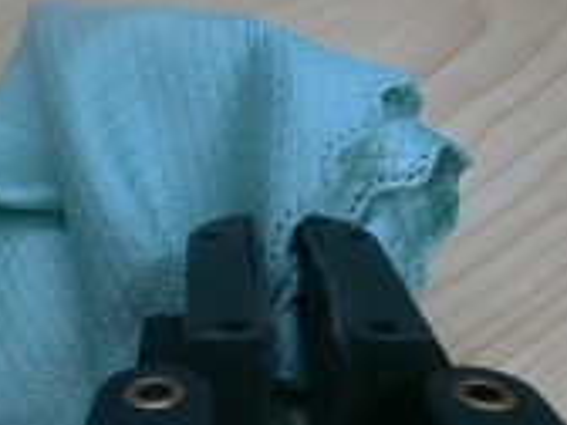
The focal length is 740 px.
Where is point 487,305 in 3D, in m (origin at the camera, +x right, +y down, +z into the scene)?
(0.043, 0.020, 0.162)

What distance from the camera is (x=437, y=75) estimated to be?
200 millimetres

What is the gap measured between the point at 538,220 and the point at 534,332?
0.098ft

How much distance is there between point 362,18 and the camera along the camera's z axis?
8.20 inches

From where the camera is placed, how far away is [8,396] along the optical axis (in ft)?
0.315

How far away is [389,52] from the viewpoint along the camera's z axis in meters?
0.202

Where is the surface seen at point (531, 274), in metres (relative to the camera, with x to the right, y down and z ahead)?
(0.054, 0.014, 0.169)

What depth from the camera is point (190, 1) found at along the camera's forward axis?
20.0cm

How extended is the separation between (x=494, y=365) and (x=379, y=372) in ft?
0.289

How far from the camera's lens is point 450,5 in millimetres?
218

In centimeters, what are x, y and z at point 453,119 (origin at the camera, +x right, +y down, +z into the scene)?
(4.2, -2.3, 19.2)

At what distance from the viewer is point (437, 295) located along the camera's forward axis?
16.1 centimetres

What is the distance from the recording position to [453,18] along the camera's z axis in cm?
21.5

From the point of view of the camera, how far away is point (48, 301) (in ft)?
0.323
